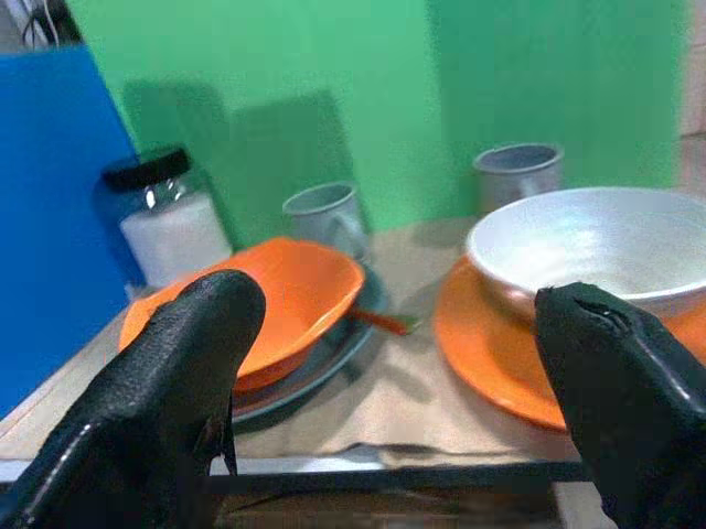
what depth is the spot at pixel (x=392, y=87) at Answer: 18.9 in
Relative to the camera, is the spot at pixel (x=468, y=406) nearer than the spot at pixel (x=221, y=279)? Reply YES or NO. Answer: NO
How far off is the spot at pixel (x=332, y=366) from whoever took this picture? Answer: 11.9 in
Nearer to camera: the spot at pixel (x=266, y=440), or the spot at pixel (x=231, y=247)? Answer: The spot at pixel (x=266, y=440)
